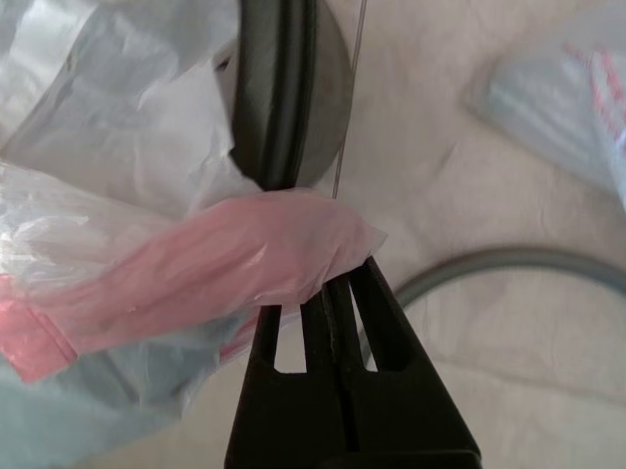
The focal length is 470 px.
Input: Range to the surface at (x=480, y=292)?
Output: It's 34.5 cm away.
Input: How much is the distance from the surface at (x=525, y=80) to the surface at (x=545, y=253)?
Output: ~12.6 cm
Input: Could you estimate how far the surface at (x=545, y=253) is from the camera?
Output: 33.1 cm or so.
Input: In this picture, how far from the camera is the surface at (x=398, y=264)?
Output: 35.3 cm.
